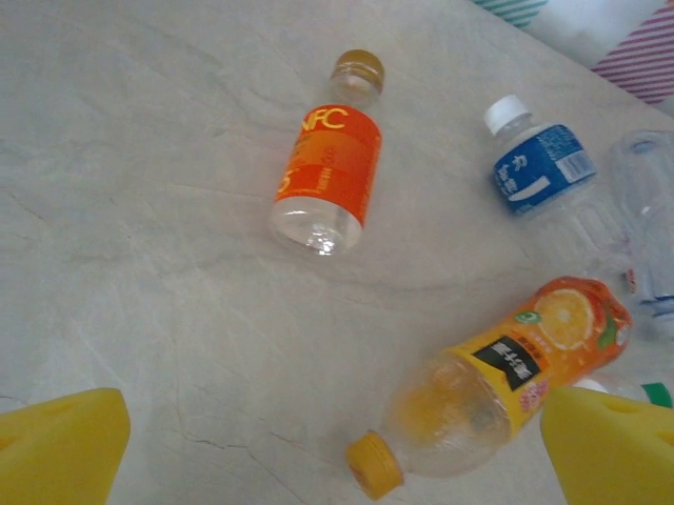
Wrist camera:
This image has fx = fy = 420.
Horizontal direction for moving the white cap located at (509, 107) to the orange label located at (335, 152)? (left/right)
Answer:
Left.
Up or down: where is the white cap located at (509, 107) in the image relative to the gold cap located at (371, 460)?
Answer:
Up.
If the gold cap located at (371, 460) were picked up and set down at the white cap located at (509, 107), which way would it have moved across the image: left or right?
Answer:
Right.
The bottle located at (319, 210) doesn't move. Which direction in the frame, up or down, does the gold cap located at (371, 460) have to travel to reach it?
Answer:
Up.
